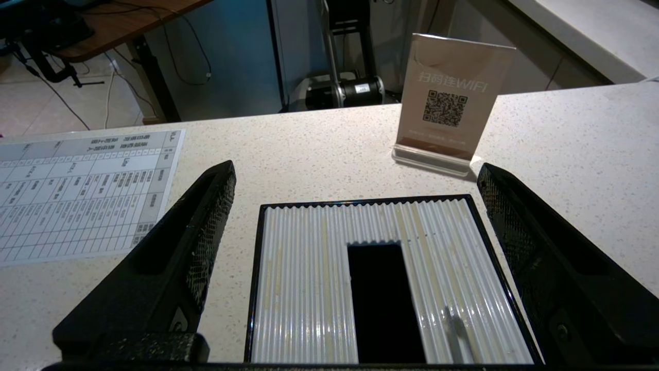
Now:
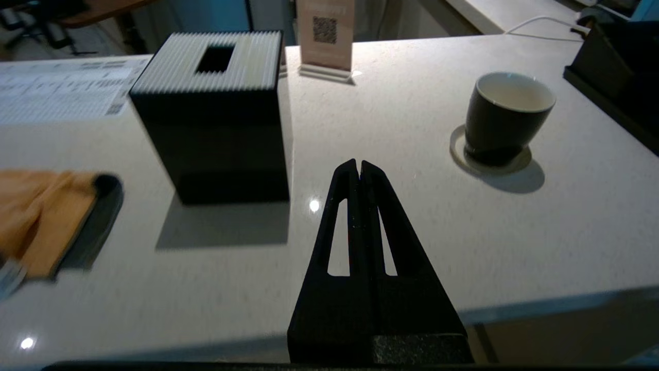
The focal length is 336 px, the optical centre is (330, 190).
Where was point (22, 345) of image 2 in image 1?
out of view
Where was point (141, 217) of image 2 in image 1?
out of view
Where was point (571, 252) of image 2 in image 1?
out of view
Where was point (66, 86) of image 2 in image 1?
[71, 185]
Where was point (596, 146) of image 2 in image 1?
out of view
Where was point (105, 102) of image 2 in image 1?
[128, 220]
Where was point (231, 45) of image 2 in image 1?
[402, 256]
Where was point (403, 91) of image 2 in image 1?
[552, 194]
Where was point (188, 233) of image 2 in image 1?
out of view
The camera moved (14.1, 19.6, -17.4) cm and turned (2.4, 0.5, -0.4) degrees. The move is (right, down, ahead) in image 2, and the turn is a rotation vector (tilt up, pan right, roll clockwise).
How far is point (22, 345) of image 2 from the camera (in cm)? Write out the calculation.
Match in image 1: out of view, so can't triangulate
Estimated depth ~ 27.0 cm
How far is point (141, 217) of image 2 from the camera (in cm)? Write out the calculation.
Match in image 1: out of view, so can't triangulate
Estimated depth ~ 37.4 cm
